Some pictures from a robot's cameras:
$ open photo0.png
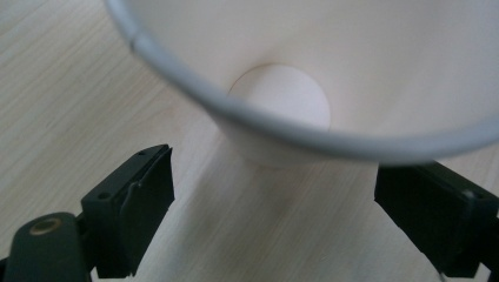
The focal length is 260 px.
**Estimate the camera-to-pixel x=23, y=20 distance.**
Approx. 157 mm

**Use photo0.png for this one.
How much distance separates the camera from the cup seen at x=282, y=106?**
Approx. 148 mm

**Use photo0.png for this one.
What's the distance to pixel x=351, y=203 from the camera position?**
Approx. 141 mm

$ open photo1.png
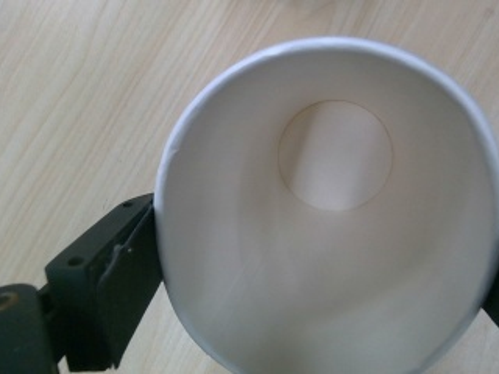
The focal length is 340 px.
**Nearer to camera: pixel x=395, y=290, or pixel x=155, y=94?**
Pixel x=395, y=290

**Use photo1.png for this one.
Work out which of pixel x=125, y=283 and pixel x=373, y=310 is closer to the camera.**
Pixel x=125, y=283

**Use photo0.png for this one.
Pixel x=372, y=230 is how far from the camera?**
Approx. 138 mm

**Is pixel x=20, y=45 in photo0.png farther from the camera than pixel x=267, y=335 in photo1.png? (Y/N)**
Y

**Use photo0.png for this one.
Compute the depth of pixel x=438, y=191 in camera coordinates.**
Approx. 68 mm

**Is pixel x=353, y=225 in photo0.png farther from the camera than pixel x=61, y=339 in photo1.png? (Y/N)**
Y

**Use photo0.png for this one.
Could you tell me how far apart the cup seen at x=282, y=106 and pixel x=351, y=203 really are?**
Approx. 67 mm

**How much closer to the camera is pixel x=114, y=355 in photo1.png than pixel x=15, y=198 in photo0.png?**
66 mm

